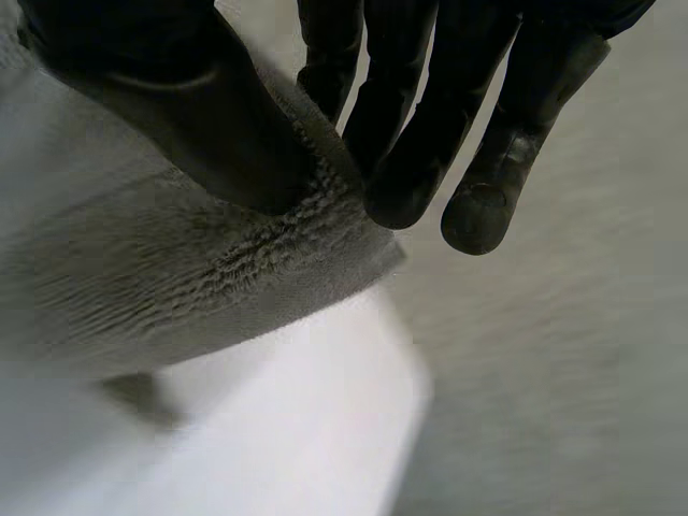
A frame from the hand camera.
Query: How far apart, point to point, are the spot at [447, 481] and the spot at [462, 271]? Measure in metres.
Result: Around 0.390 metres
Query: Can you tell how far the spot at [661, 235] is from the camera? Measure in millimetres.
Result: Around 535 millimetres
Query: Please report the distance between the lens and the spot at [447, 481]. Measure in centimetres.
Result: Around 74.7 centimetres
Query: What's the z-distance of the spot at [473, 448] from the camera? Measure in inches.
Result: Around 28.0 inches
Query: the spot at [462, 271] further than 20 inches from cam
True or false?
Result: True
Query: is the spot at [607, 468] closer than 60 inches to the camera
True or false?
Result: True
